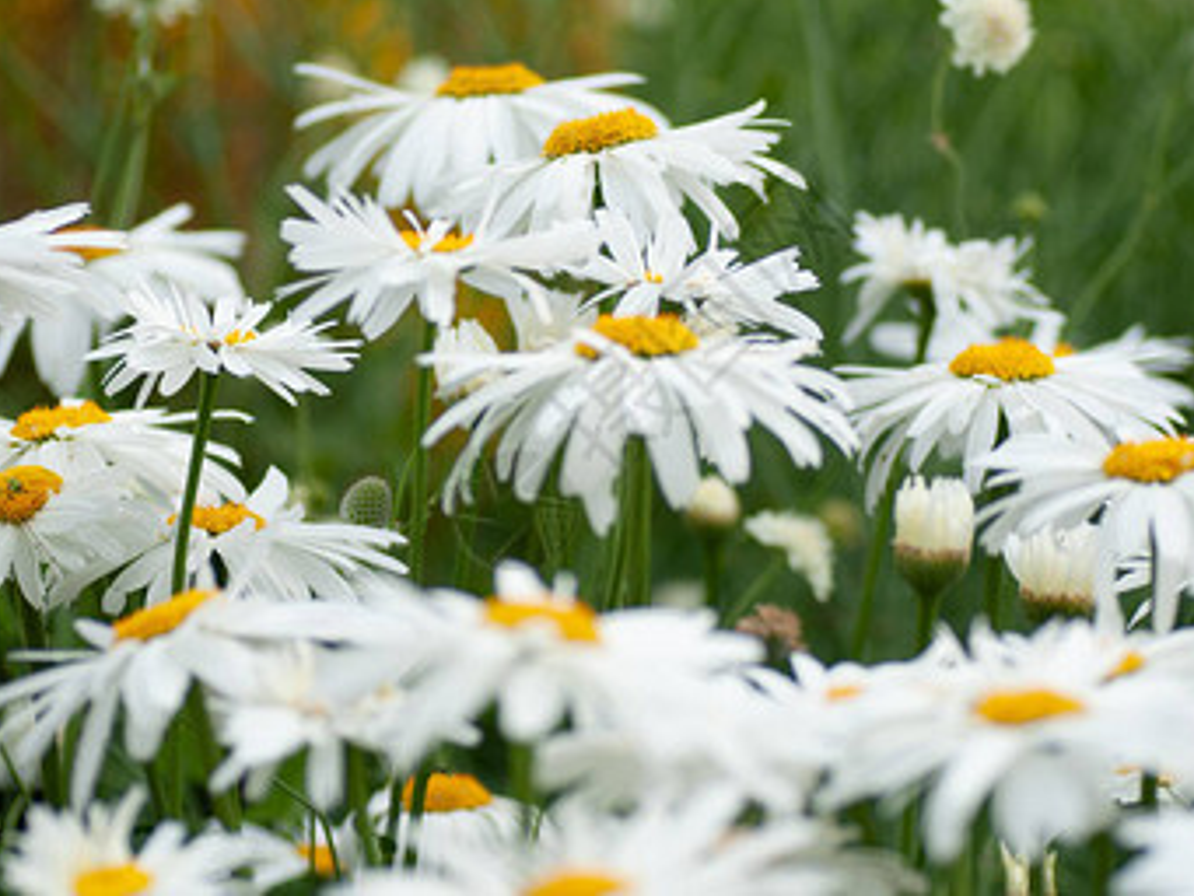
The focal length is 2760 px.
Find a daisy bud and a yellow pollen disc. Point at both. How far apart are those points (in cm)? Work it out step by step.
Daisy bud: pixel (933, 533), depth ≈ 55.2 cm
Yellow pollen disc: pixel (642, 334), depth ≈ 50.5 cm
Difference in the image plane ≈ 7.0 cm
Depth difference = 55.2 − 50.5 = 4.7 cm
Distance = √(difference in the image plane² + depth difference²) = √(7.0² + 4.7²) = 8.4 cm
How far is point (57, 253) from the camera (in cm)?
54.3
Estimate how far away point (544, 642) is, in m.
0.417
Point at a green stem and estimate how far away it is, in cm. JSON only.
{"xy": [418, 463], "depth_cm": 54.3}
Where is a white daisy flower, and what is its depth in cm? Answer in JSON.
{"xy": [639, 407], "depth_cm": 48.5}
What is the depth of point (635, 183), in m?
0.602
